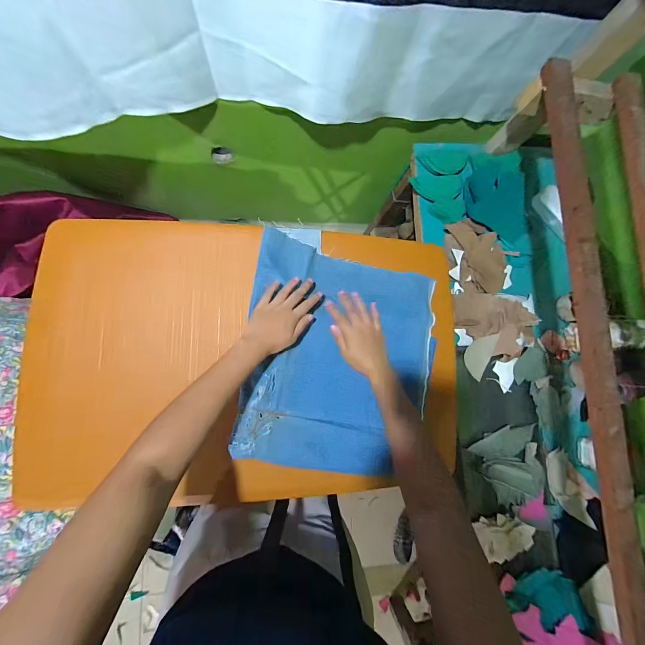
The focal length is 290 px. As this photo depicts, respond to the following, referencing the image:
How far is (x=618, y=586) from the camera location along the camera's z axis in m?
0.43

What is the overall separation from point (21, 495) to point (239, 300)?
437 millimetres

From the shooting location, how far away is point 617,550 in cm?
43.0

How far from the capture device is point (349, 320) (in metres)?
0.50

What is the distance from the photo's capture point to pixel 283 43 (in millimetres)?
529

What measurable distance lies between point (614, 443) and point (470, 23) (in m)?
0.73

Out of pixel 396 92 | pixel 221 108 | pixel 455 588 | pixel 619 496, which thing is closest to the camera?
pixel 455 588

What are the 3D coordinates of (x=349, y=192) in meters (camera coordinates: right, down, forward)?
(0.106, -0.506, 1.127)

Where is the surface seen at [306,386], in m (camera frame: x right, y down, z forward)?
(-0.027, 0.112, 0.504)

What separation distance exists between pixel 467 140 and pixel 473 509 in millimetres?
932

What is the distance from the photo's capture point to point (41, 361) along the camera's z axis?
1.524 ft

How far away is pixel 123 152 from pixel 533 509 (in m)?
1.40

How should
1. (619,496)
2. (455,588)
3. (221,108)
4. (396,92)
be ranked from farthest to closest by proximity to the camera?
(221,108) → (396,92) → (619,496) → (455,588)

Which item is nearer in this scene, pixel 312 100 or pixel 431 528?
pixel 431 528

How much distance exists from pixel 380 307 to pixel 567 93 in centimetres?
46.4

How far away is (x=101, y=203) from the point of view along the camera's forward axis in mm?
1008

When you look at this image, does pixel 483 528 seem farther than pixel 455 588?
Yes

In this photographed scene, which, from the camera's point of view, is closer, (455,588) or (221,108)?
(455,588)

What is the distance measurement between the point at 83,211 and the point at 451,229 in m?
1.13

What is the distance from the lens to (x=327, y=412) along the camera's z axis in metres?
0.50

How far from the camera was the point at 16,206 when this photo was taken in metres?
0.82

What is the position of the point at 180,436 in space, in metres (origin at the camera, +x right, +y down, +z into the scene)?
(-0.153, 0.123, 0.313)

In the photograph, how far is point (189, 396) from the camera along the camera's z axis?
335 mm
